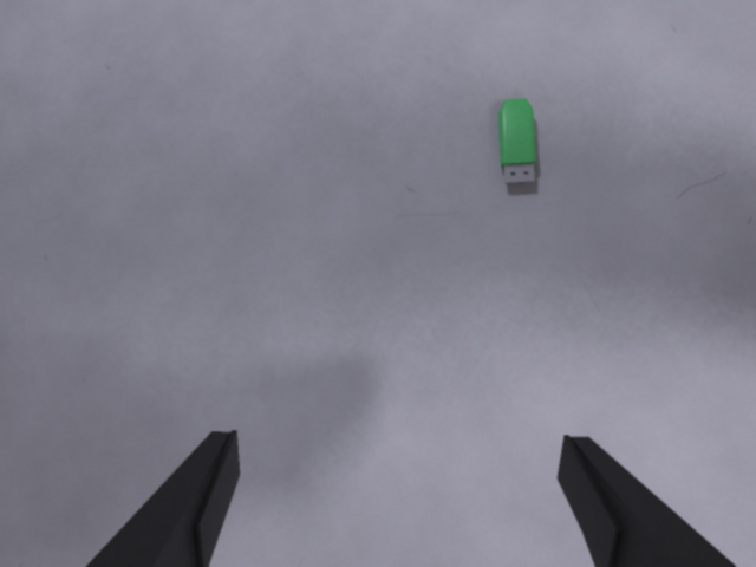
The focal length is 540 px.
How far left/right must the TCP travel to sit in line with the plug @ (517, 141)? 6.3 centimeters to the right
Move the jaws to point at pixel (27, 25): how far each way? 21.8 centimeters to the left, then 13.8 centimeters up
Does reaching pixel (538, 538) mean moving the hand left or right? right
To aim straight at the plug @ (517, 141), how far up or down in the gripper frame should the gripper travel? 7.7 centimeters up
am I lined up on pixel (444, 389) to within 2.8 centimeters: nope
